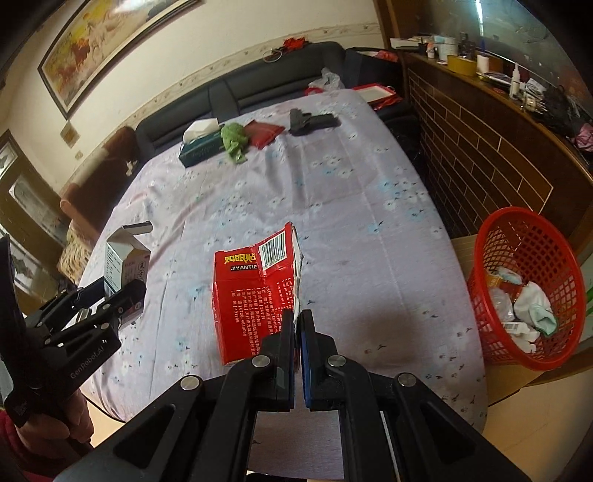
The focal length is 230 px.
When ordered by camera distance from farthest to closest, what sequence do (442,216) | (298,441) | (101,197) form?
1. (101,197)
2. (442,216)
3. (298,441)

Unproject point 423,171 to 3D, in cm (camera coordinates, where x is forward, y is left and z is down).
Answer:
(90.6, -62.7, -40.6)

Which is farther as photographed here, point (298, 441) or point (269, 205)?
point (269, 205)

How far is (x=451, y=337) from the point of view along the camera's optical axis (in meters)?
0.18

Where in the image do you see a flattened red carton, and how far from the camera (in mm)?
(256,293), 135 mm

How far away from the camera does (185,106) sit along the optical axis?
4.241 ft

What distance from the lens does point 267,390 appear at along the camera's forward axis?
68mm

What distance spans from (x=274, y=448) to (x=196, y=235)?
35.5 centimetres

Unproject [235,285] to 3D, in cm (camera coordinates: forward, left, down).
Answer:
(13.5, 3.5, 1.8)

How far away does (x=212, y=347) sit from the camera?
0.26m

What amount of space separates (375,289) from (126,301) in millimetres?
243

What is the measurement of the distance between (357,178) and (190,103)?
63.68 inches

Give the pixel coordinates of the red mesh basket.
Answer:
(534, 237)

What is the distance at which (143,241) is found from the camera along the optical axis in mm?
443

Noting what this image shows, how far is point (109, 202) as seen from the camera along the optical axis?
1351 mm

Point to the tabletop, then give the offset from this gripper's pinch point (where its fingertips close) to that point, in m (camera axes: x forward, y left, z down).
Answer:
[371,193], offset (0.187, -0.116, -0.130)

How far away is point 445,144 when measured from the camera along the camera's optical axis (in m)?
0.66

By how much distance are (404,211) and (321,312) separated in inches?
6.84

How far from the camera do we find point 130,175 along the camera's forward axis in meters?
1.51

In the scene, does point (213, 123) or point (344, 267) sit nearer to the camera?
point (344, 267)
